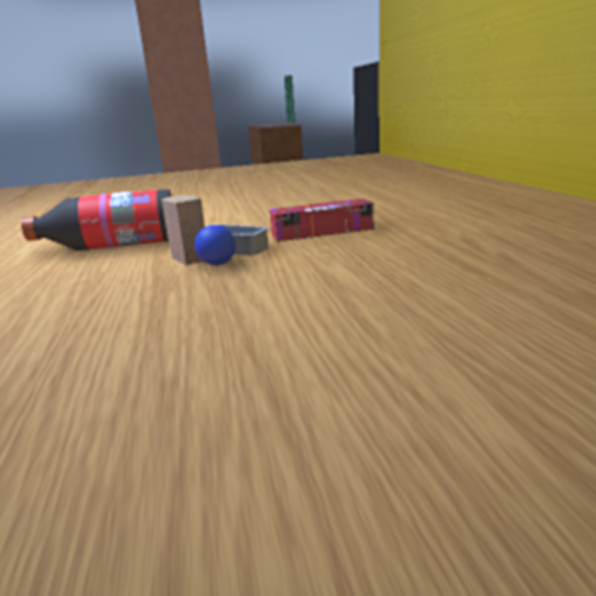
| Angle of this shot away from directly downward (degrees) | 68 |
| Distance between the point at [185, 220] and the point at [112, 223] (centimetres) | 12 |
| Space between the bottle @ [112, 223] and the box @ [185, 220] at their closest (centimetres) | 5 |
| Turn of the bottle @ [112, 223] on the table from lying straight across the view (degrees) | 10 |
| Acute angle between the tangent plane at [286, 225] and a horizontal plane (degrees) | 90 |
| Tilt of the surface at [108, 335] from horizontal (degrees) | 0 |
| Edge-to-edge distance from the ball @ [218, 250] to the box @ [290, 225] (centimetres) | 7 |
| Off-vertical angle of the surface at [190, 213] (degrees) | 0 |
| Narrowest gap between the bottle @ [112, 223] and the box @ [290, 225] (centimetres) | 12 |
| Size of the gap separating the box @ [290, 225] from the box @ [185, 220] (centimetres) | 9 |
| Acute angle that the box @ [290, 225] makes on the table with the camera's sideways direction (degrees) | 14 |
